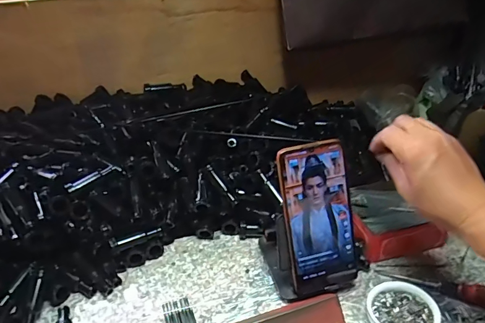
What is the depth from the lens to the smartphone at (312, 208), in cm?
44.7
